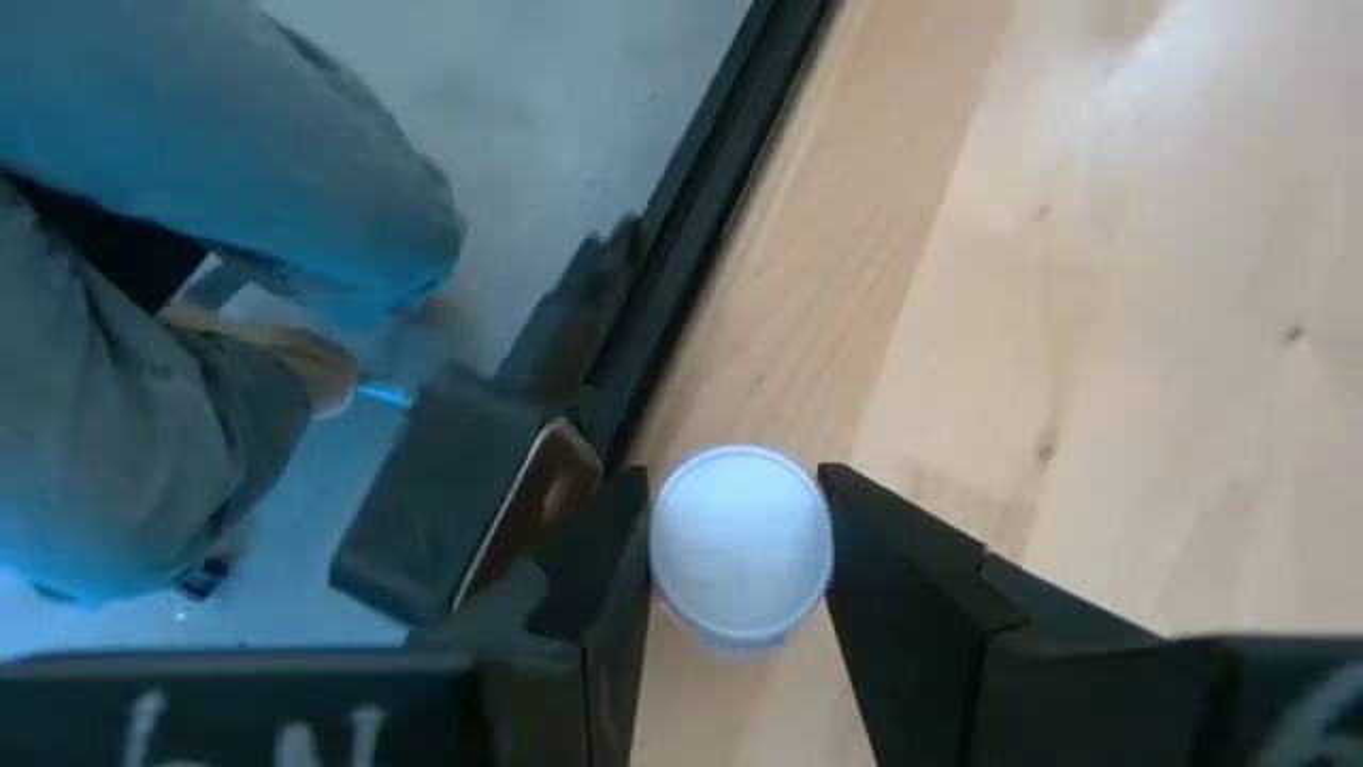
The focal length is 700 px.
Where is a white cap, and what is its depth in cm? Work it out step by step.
Pixel: (742, 542)
Edges: (742, 446), (742, 653)
Size in the image = 653 − 446 = 207 px
True size ≈ 2.8 cm
Depth = focal length × true size ÷ size in the image = 700 × 2.8 ÷ 207 = 9.5 cm
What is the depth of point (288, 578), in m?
0.946
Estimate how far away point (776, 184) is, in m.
0.205
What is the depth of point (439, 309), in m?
1.071
